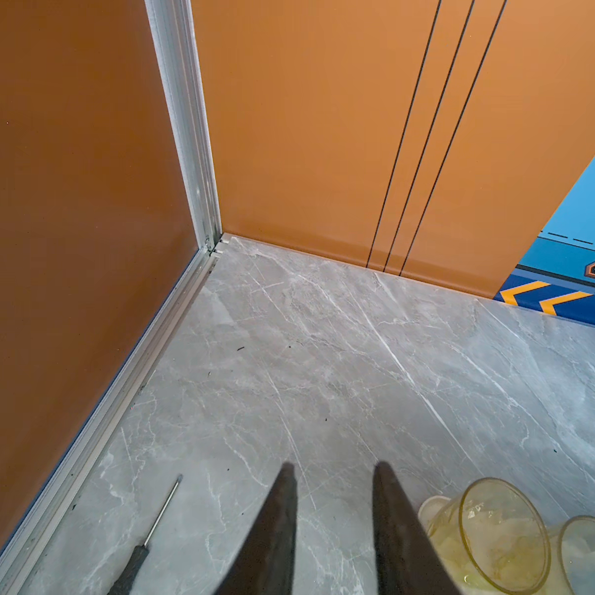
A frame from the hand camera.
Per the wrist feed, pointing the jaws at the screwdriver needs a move down.
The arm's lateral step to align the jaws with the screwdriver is 209 mm to the left.
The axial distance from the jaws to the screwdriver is 142 mm.
